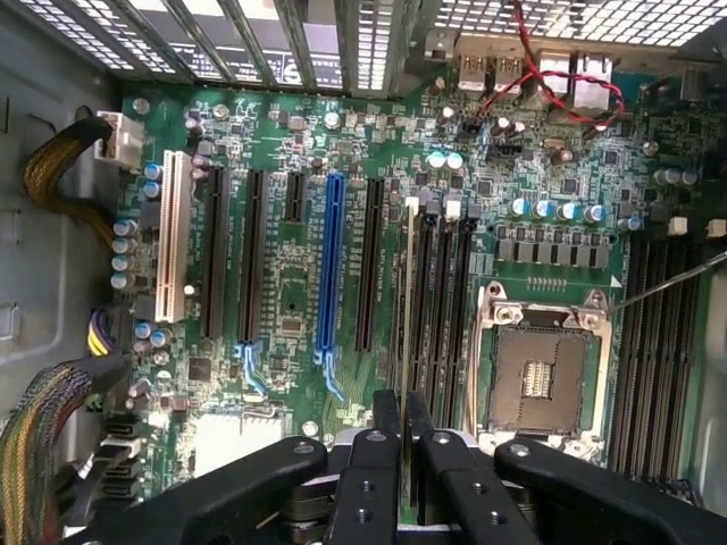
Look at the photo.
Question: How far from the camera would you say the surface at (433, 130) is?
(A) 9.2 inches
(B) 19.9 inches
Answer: (A) 9.2 inches

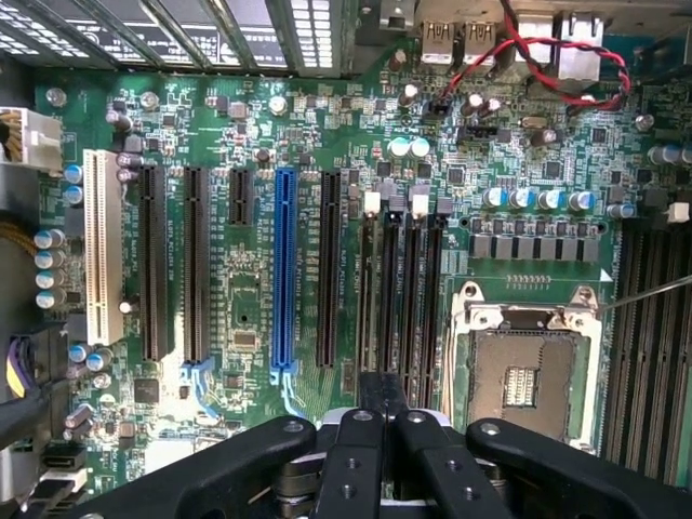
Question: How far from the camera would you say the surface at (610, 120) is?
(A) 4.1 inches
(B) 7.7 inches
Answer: (B) 7.7 inches

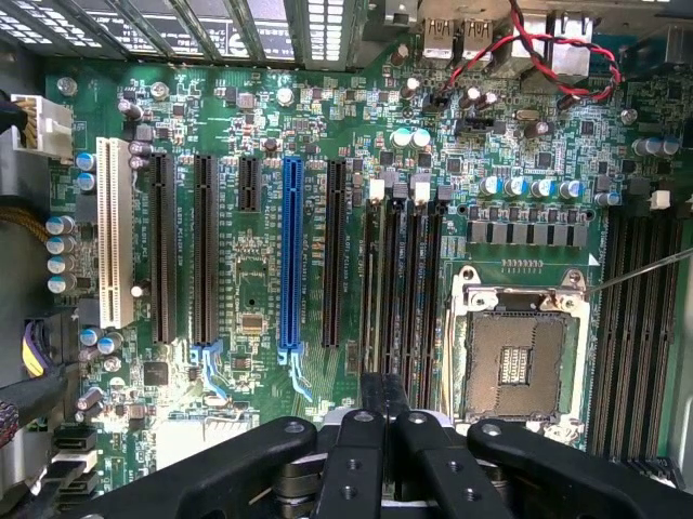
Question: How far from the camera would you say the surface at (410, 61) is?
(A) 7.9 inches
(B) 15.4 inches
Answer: (A) 7.9 inches

